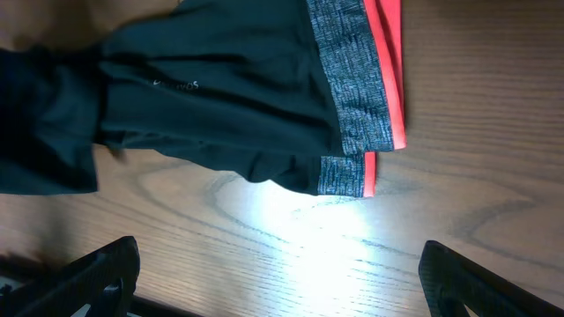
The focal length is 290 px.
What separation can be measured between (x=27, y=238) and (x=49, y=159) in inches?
9.03

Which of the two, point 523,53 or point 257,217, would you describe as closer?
point 523,53

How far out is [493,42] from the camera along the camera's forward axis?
19.9 centimetres

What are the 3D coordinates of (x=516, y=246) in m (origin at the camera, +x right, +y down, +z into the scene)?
(0.190, 0.072, 0.226)

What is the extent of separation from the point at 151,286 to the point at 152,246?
2.30 inches

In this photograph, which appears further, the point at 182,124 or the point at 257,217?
the point at 257,217

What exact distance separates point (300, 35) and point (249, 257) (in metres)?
0.22

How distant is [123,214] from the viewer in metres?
0.34

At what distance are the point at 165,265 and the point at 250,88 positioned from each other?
0.786 ft

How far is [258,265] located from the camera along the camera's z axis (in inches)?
11.89

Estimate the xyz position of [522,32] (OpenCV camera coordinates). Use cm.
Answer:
(16.6, -8.6, 19.4)

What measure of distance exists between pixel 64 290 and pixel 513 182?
274 millimetres

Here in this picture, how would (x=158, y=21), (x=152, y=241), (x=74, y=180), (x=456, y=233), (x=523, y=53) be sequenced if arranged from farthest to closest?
(x=152, y=241) → (x=74, y=180) → (x=158, y=21) → (x=456, y=233) → (x=523, y=53)

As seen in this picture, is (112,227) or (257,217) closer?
(257,217)

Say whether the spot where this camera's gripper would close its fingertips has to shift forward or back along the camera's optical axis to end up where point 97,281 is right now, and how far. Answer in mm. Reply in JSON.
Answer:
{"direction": "back", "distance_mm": 22}

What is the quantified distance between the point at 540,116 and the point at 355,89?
131 mm

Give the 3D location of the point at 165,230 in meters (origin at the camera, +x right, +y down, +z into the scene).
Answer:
(-0.131, 0.084, 0.327)

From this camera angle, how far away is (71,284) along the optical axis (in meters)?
0.07

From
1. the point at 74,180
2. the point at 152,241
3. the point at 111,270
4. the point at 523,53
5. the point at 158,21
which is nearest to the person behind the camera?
the point at 111,270

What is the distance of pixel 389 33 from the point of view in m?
0.21

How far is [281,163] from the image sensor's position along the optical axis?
10.01 inches

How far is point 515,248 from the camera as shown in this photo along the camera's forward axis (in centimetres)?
22.7

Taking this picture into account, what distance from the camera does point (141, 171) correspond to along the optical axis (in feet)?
1.04

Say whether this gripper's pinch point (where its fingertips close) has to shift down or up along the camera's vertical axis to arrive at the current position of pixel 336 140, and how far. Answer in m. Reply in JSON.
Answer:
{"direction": "up", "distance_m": 0.049}

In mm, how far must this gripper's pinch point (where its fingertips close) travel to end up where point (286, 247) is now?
200

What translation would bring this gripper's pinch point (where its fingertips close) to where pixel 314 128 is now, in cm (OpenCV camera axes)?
(2.9, -5.9, 14.2)

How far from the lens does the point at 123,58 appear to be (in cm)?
27.8
